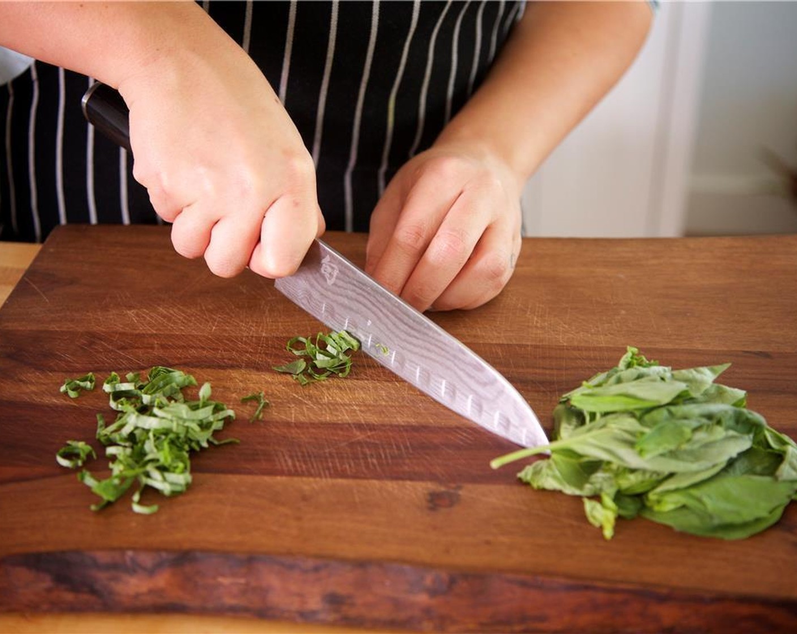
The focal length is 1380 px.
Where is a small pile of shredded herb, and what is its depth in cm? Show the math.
Pixel: (148, 435)
Edge pixels: (83, 483), (209, 390)
Size in pixels = sqrt((209 - 83)^2 + (483 - 390)^2) = 157 px
Physical size ≈ 7.6 cm
Depth = focal length * physical size / size in pixels = 1380 * 7.6 / 157 = 66.8 cm
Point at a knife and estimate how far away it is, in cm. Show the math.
Pixel: (378, 318)
Edge pixels: (85, 98), (544, 442)
Size in pixels = sqrt((544 - 85)^2 + (442 - 98)^2) = 574 px
Physical size ≈ 30.2 cm
Depth = focal length * physical size / size in pixels = 1380 * 30.2 / 574 = 72.6 cm
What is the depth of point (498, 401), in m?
0.683
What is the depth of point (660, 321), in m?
0.783
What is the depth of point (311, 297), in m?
0.770
